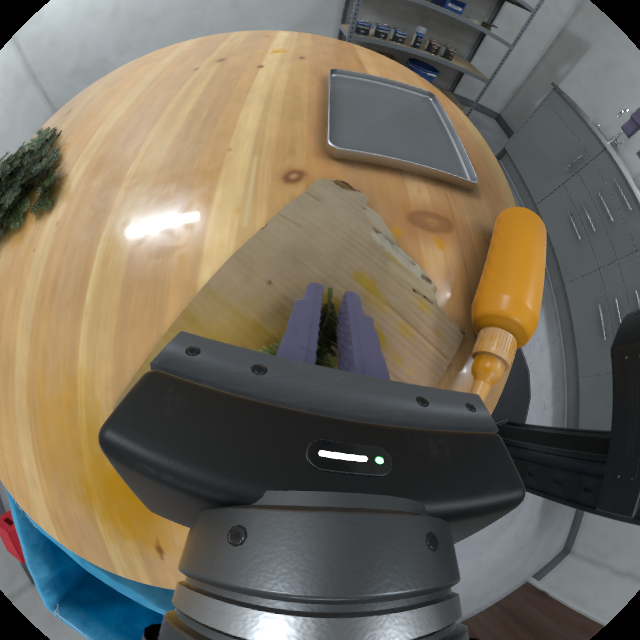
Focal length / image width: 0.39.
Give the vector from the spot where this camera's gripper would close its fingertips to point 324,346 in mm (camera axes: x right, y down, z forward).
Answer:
(-5, 31, -13)

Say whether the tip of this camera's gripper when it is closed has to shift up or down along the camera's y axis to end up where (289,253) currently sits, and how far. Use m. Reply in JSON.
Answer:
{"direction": "up", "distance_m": 0.043}

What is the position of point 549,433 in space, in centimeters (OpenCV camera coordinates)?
(66.0, 32.7, 45.8)

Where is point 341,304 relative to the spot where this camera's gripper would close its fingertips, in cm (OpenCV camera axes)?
(0.8, 0.2, -0.2)

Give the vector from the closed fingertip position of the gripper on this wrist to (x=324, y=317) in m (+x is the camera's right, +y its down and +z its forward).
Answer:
(-0.004, 0.011, -0.002)

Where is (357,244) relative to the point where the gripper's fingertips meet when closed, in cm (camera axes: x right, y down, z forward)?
(2.6, -5.4, 3.1)

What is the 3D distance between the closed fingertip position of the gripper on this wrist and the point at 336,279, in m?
0.03

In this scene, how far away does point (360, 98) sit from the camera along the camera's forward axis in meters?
0.28

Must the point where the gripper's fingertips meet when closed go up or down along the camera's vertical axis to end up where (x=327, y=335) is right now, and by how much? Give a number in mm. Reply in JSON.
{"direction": "down", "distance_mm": 24}

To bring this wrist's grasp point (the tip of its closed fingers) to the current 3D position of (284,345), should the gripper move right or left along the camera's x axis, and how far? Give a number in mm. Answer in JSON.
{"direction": "left", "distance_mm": 22}

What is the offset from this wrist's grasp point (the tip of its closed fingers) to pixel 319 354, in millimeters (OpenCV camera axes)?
(-8, 37, -12)

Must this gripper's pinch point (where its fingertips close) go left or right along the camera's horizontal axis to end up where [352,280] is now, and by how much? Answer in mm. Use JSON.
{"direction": "right", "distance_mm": 20}

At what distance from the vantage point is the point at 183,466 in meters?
0.04

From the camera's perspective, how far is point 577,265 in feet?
3.04

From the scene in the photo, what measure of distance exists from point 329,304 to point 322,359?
0.04m

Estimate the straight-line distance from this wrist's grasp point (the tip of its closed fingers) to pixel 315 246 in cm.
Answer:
5.8

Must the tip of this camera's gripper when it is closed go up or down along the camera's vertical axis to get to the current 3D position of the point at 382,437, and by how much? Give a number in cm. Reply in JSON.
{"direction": "down", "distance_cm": 4.1}

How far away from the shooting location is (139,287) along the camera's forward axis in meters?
0.19
